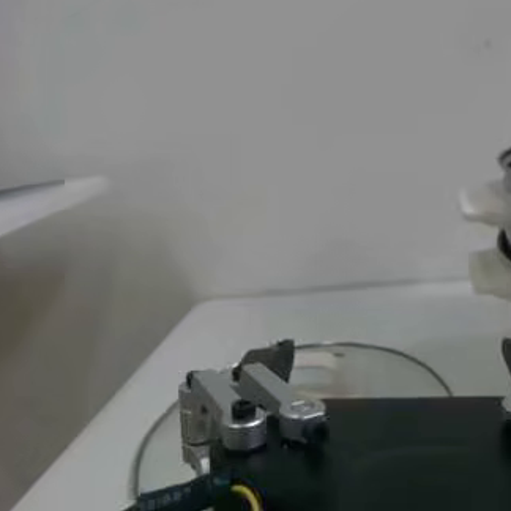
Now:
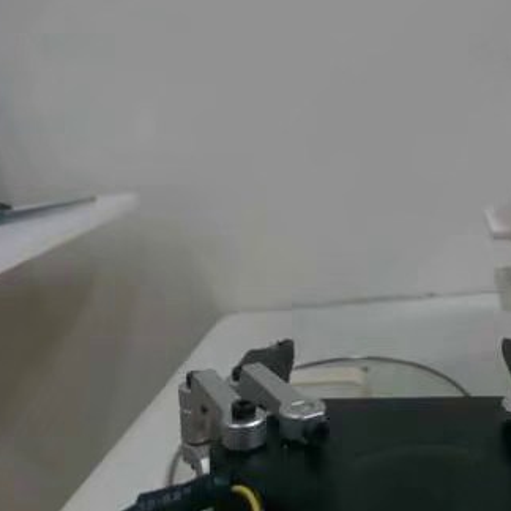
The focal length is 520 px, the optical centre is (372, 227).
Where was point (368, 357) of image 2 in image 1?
[341, 343]
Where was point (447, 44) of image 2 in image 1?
[425, 27]
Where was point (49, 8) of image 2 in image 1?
out of view
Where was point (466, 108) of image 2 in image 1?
[444, 92]
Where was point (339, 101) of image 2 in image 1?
[316, 84]
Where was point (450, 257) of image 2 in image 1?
[427, 243]
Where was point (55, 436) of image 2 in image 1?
[26, 425]
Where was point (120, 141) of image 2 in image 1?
[90, 122]
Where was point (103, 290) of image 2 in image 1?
[74, 277]
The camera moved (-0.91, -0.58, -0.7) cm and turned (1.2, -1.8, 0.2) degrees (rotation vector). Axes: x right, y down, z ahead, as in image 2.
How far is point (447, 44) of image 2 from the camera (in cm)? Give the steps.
Match in image 1: (425, 27)
Lens distortion: small
Without the rotation = (425, 27) rotated by (-1.2, 1.8, -0.2) degrees = (440, 38)
Disparity in x = 440 − 447 = -7 px, too small to triangulate
Depth ≈ 67.2 cm
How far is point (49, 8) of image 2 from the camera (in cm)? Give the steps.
Match in image 1: out of view, so can't triangulate
Depth ≈ 68.2 cm
